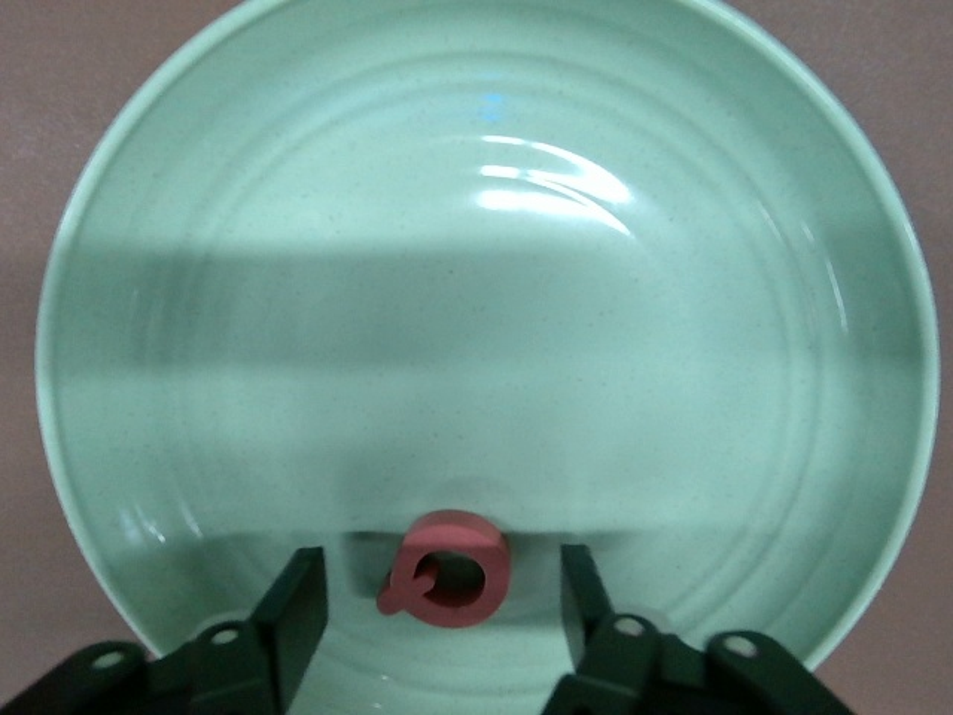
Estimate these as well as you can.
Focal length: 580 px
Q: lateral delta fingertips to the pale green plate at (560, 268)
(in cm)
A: Taken left-right from the claw, the pale green plate at (560, 268) is located 3.0 cm to the right.
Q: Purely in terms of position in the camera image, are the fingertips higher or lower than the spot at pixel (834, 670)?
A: In the camera image, the fingertips appear higher than the spot at pixel (834, 670).
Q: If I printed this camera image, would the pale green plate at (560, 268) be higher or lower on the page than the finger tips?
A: The pale green plate at (560, 268) is higher in the camera image.
